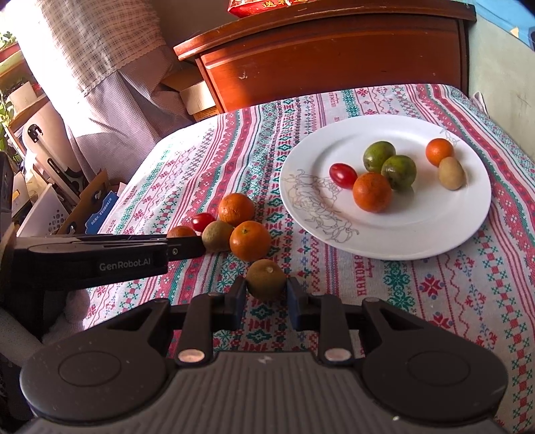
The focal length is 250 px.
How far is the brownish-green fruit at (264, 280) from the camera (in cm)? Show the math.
Physical size ≈ 2.3 cm
Edge pixels: (254, 297), (276, 263)
Size in the image = sqrt((276 - 254)^2 + (297 - 263)^2) = 40 px
Distance = focal length * physical size / size in the image = 250 * 2.3 / 40 = 14.4 cm
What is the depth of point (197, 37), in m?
0.296
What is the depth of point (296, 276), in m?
0.173
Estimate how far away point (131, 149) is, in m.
0.549
